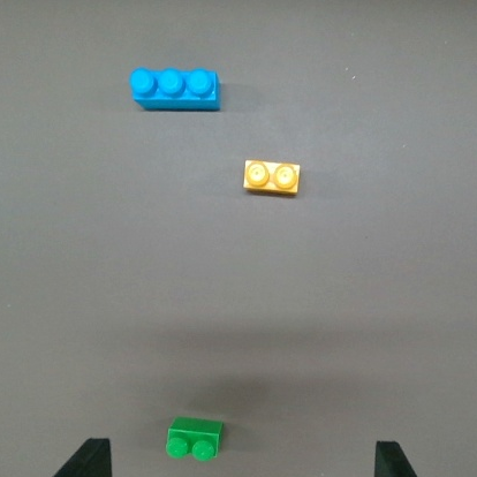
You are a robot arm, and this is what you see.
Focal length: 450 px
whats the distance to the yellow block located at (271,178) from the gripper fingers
About 38.3 cm.
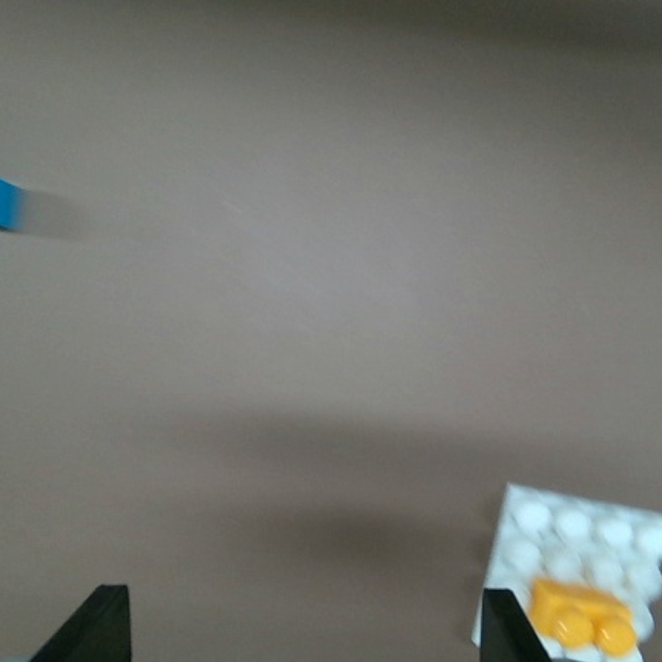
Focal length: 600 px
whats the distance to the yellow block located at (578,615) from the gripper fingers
About 32.3 cm.
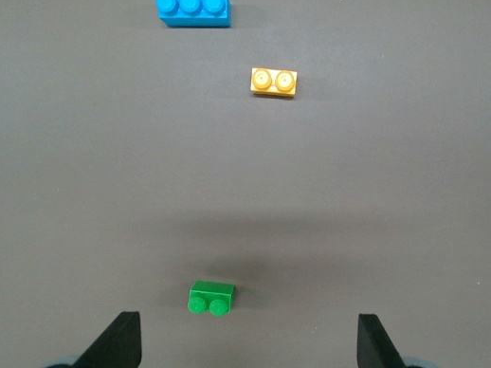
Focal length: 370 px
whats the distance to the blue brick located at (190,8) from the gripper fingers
About 43.9 cm.
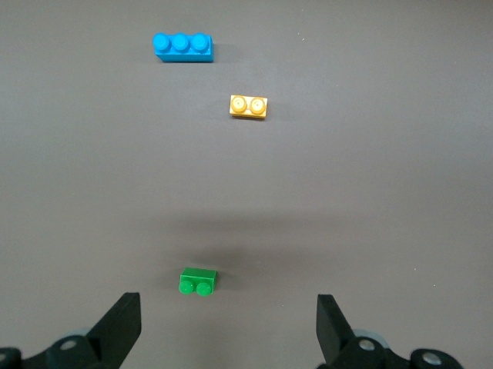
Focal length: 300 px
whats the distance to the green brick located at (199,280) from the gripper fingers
About 40.5 cm.
